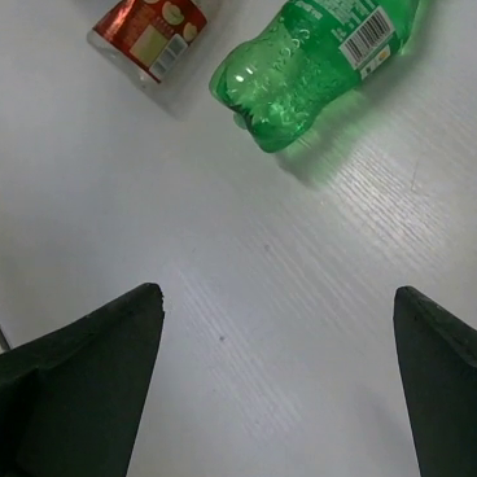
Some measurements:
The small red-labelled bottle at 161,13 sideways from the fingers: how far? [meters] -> From here, 0.082 meters to the left.
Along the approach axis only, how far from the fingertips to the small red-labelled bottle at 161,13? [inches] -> 9.2 inches more.
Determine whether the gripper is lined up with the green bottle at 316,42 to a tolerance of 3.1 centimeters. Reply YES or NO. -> YES
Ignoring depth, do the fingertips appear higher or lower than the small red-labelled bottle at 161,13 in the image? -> In the image, the fingertips appear lower than the small red-labelled bottle at 161,13.
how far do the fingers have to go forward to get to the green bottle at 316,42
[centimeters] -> 16.7 centimeters from the fingertips.
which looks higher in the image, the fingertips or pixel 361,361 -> In the image, the fingertips appear higher than pixel 361,361.
